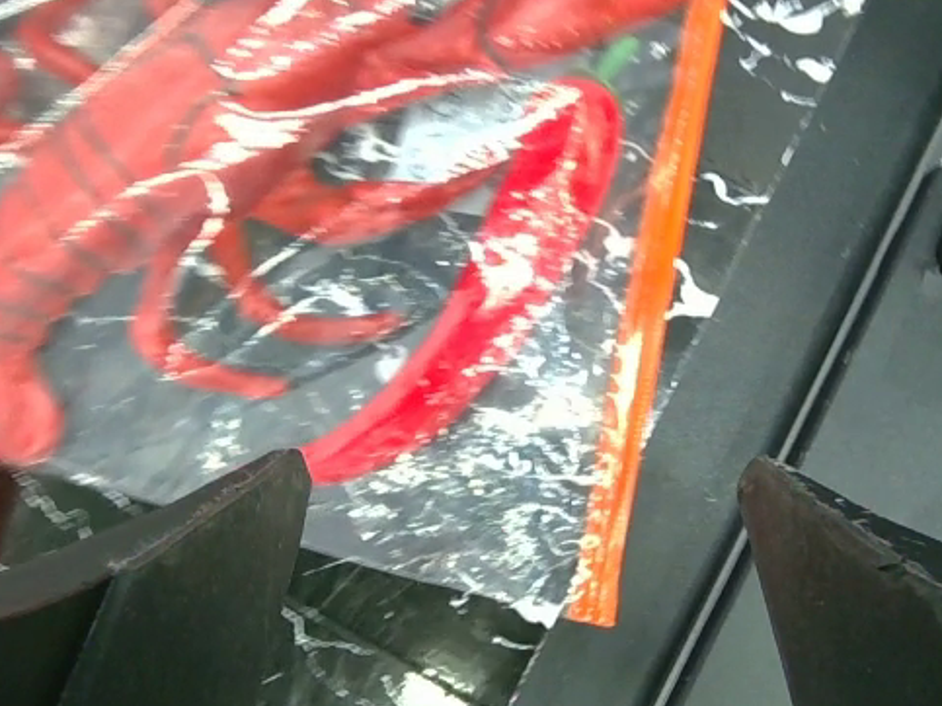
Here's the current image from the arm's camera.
Suppose an object were set at the exact midpoint of the orange zip strip at (673, 176) and the red lobster at (188, 141). Would it show up right of the orange zip strip at (673, 176) in the image?

No.

Keeping the red lobster at (188, 141) visible while masking the orange zip strip at (673, 176), from which side of the image should a card slide in: right or left?

Right.

